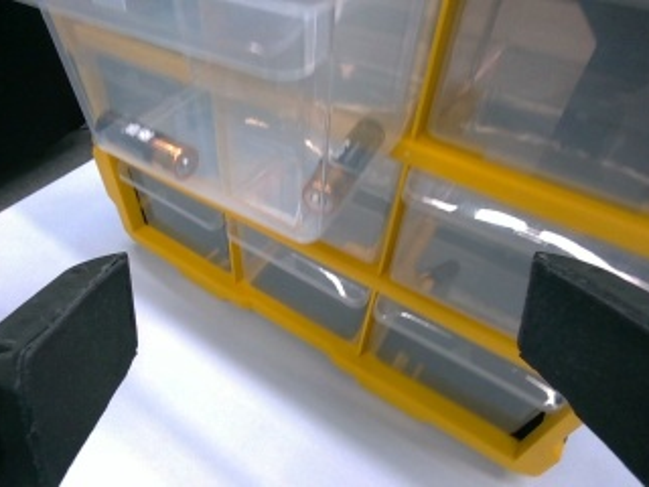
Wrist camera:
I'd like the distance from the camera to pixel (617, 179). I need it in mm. 170 millimetres
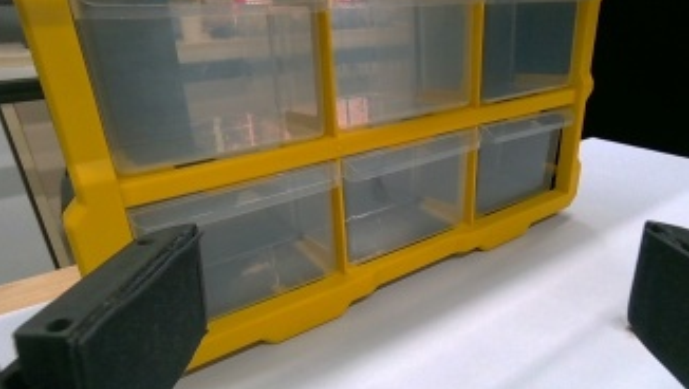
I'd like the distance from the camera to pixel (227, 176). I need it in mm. 241 millimetres
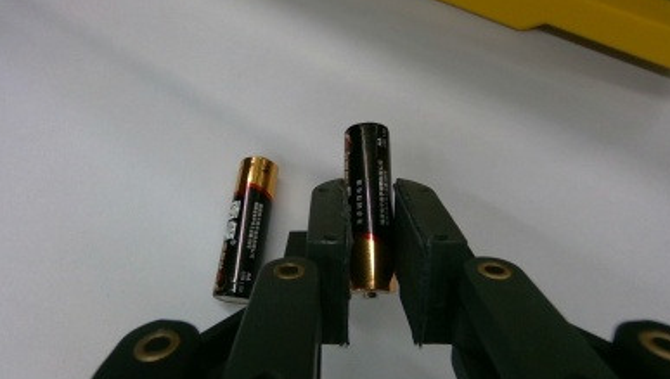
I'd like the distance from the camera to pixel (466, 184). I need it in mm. 138 millimetres
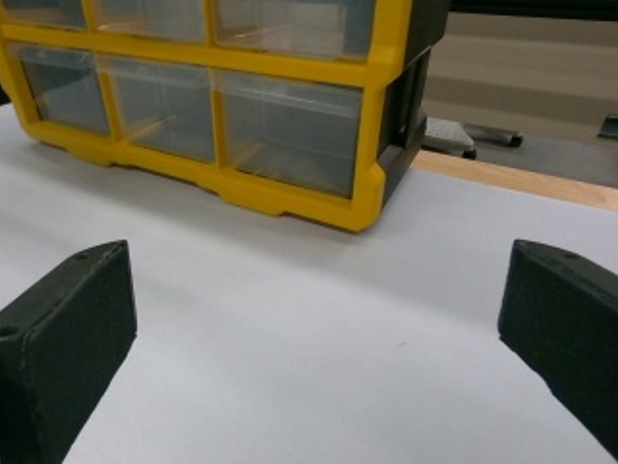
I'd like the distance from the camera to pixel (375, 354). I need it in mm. 224 millimetres
